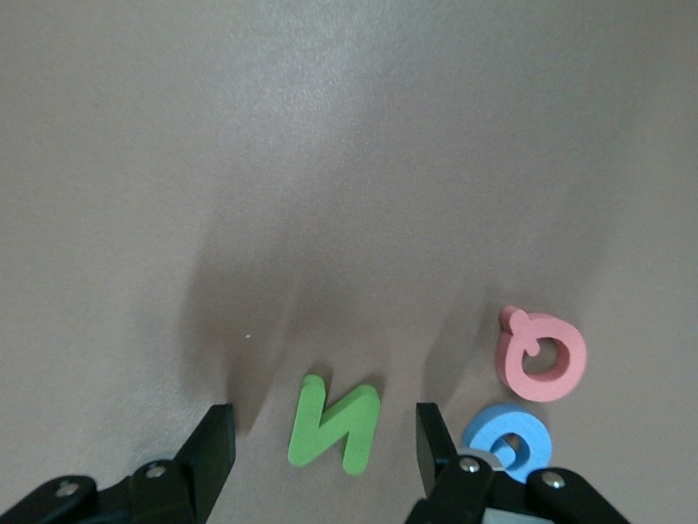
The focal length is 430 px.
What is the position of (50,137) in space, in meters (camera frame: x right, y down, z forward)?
(-0.102, -0.042, 0.146)

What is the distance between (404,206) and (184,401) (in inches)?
4.31

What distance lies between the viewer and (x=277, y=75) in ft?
0.49

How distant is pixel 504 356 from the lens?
0.16m

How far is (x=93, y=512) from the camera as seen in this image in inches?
4.03

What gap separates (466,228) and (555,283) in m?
0.04

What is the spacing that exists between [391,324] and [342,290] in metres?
0.02

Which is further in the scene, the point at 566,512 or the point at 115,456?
the point at 115,456

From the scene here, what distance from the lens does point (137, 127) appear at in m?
0.15

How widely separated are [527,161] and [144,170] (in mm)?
139

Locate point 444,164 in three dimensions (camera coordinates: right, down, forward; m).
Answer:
(0.035, -0.036, 0.157)

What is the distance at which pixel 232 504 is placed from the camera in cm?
16.5

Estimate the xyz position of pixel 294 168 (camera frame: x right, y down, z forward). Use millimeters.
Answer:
(-19, -33, 153)

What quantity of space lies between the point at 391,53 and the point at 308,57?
29mm

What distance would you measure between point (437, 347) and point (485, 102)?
0.305ft

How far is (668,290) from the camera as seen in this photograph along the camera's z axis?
0.17m

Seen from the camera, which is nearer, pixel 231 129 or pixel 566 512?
pixel 566 512

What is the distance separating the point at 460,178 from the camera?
0.16 metres

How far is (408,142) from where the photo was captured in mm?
155

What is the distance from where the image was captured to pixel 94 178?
149 millimetres
